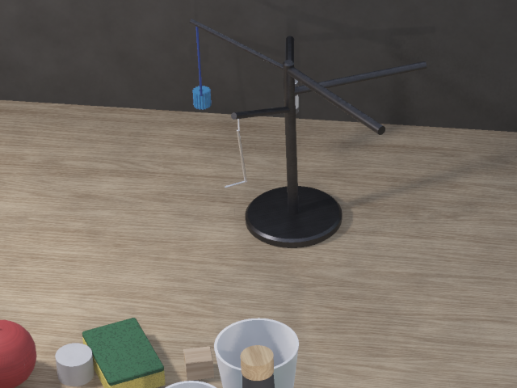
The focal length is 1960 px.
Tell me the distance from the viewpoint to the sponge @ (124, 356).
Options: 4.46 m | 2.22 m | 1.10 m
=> 2.22 m
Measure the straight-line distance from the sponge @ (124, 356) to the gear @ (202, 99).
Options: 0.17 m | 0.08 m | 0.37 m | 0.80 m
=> 0.37 m
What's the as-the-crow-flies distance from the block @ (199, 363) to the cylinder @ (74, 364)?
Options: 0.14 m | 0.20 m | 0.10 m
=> 0.14 m
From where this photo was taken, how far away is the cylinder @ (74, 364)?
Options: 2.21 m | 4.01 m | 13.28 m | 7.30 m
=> 2.21 m
